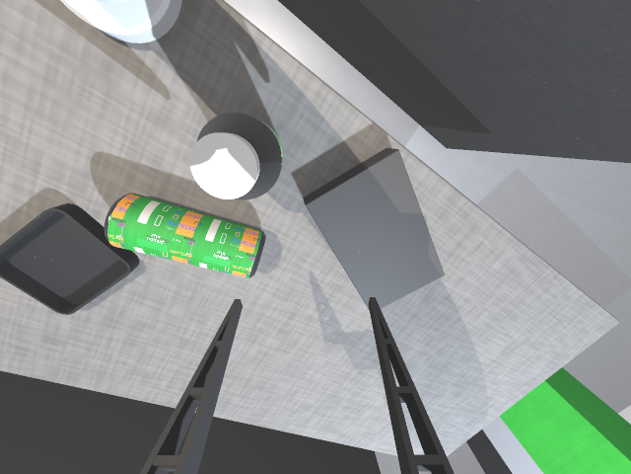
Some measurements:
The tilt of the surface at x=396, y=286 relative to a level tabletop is 0 degrees.
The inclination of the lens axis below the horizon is 65 degrees.
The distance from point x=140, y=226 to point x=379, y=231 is 229 mm.
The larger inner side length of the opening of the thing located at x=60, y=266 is 102 mm.
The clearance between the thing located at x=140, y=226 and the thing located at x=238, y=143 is 48 mm.
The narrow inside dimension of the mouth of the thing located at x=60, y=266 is 85 mm.
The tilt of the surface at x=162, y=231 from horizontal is 24 degrees.
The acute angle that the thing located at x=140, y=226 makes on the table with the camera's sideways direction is 21 degrees.
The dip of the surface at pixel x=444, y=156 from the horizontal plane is 0 degrees.
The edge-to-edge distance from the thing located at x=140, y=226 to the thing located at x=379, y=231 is 53 mm.
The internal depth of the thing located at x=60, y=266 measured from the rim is 15 mm.
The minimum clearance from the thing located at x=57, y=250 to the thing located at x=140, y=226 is 23 mm.
